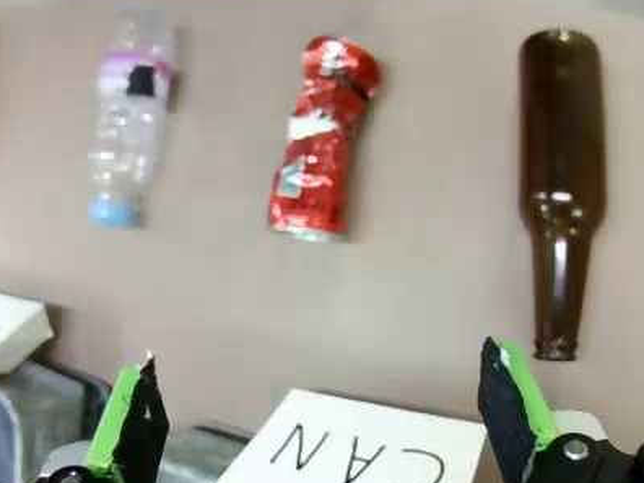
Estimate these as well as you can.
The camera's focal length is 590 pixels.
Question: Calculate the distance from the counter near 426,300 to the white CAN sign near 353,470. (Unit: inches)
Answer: 4.9 in

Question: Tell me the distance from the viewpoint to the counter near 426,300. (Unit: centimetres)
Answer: 38.1 cm

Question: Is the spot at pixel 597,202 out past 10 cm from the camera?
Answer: Yes

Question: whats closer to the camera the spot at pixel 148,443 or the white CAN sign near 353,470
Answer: The spot at pixel 148,443

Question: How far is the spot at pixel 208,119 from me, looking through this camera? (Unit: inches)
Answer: 17.8 in

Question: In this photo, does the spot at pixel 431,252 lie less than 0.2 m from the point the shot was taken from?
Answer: No

